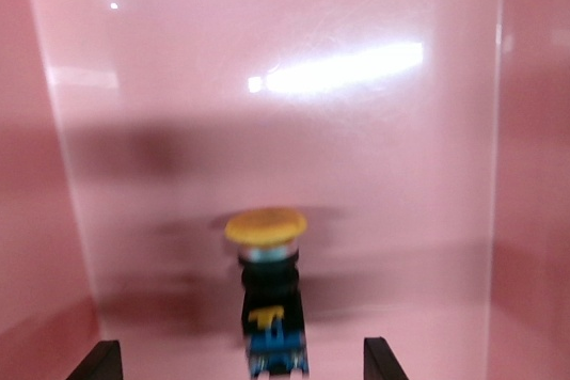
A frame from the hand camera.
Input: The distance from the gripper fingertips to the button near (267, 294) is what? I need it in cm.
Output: 2.9
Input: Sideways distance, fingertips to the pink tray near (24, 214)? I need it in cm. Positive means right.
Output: -9.5
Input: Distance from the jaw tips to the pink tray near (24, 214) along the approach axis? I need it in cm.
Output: 2.0
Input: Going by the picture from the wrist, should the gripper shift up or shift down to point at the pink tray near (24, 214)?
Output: up
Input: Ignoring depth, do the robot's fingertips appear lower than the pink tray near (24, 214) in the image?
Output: yes
